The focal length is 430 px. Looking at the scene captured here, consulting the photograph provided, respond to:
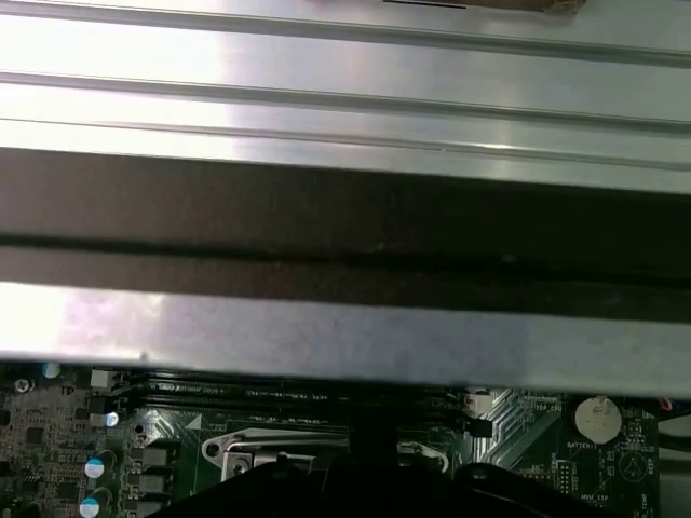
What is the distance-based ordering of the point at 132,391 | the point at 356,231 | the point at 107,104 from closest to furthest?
the point at 356,231, the point at 132,391, the point at 107,104

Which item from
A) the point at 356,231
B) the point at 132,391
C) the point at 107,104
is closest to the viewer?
the point at 356,231

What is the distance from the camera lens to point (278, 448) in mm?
176

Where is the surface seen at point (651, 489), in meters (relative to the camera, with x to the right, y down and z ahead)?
(0.131, 0.096, 0.180)

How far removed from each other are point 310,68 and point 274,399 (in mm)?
164

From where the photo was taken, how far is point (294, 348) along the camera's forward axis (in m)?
0.037

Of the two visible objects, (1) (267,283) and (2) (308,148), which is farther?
(2) (308,148)

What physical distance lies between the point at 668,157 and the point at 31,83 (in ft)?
1.089

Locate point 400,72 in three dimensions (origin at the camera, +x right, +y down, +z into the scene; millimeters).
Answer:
(30, -99, 222)

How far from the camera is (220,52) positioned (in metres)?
0.221

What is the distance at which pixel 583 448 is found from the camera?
0.182 meters

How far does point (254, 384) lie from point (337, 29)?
183mm

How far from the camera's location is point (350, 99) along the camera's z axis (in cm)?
22.1

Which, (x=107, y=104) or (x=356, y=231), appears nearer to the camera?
(x=356, y=231)

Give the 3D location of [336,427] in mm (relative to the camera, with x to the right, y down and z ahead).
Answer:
(-3, 69, 179)

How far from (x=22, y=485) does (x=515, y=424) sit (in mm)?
207

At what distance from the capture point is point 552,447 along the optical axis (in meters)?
0.181

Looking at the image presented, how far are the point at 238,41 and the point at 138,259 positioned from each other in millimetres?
221

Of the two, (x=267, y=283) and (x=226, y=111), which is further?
(x=226, y=111)

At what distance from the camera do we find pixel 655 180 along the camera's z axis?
0.222m

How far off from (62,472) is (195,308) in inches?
7.53

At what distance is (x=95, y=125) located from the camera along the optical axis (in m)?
0.216

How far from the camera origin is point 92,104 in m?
0.217
